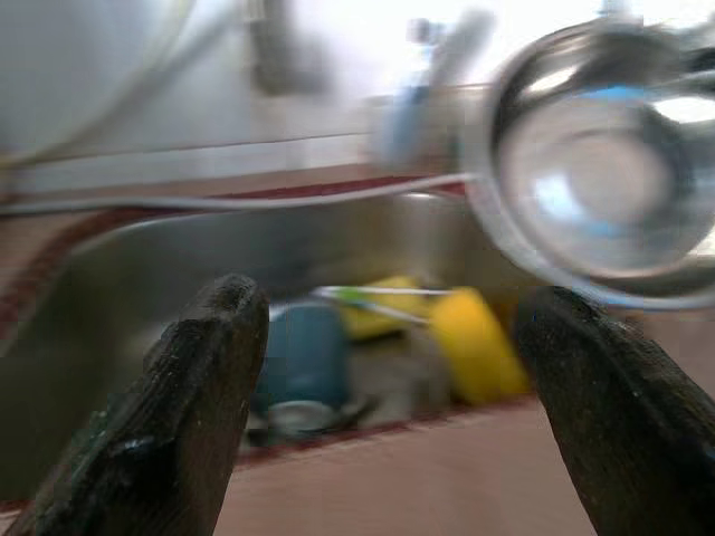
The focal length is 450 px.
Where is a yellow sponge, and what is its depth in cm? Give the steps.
Location: (487, 371)
Edges: (449, 361), (504, 333)
Size in pixels = √((504 - 449)² + (361 - 333)²) = 62 px
True size ≈ 5.1 cm
Depth = focal length · true size / size in pixels = 450 · 5.1 / 62 = 37.0 cm
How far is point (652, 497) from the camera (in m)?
0.06
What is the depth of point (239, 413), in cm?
8.3
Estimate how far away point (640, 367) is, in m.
0.07
